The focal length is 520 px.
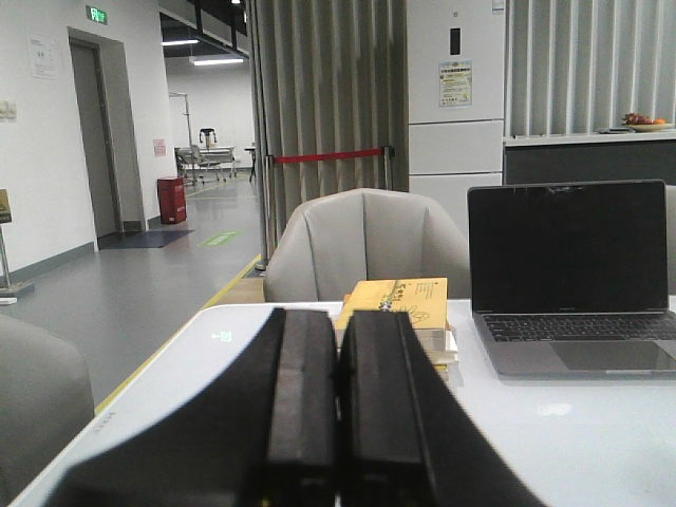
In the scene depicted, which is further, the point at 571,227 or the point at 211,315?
the point at 211,315

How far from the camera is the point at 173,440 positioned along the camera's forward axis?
70mm

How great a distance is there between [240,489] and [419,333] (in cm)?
59.1

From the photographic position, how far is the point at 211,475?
6.4cm

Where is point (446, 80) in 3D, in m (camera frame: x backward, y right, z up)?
(-3.208, 0.663, 0.920)

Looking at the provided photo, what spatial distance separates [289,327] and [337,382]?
1.9 centimetres

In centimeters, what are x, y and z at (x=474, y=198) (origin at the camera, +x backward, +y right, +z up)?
(-83.2, 21.8, 5.1)

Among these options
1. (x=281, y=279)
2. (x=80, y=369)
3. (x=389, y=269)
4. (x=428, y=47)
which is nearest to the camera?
(x=80, y=369)

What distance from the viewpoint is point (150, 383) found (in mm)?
679

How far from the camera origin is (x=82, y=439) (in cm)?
56.1

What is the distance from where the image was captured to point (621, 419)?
0.544 m

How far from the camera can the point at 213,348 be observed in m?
0.778

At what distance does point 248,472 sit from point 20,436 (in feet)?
2.562

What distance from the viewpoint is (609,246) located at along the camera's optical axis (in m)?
0.817

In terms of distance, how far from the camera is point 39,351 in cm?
73.9

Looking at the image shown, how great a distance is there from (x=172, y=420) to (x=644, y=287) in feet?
2.940

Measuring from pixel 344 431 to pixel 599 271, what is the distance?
84.9 centimetres

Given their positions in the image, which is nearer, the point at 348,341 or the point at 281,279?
the point at 348,341

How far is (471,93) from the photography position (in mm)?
3199

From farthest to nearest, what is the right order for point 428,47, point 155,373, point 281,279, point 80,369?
point 428,47 → point 281,279 → point 80,369 → point 155,373

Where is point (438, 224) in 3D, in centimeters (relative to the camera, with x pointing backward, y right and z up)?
(-119.0, 23.0, 1.3)

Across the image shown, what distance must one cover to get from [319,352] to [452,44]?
3339 millimetres

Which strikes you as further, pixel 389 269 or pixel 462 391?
pixel 389 269
